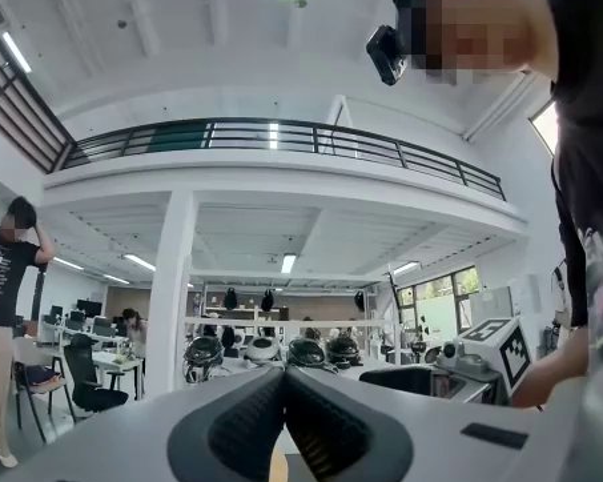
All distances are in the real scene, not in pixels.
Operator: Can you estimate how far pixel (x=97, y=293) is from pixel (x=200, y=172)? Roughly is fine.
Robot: 6.5 meters.
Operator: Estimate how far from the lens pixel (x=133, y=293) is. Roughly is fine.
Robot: 5.2 meters.
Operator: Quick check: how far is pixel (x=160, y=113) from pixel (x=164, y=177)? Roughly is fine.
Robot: 4.0 meters.
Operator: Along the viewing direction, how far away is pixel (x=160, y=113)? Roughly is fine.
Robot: 4.0 meters.
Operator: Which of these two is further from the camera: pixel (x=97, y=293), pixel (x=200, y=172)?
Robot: Pixel (x=97, y=293).
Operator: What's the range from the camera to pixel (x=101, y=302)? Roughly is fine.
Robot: 4.6 meters.
